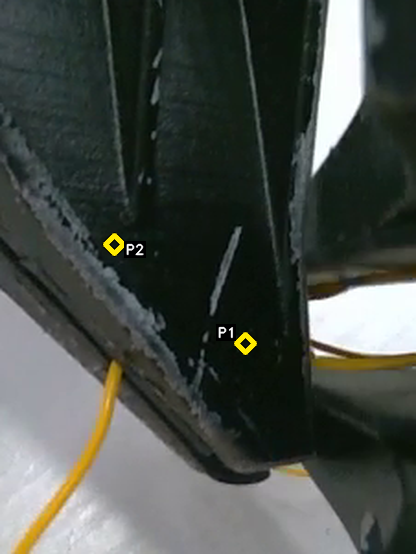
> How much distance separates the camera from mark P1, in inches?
3
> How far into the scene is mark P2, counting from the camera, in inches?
3
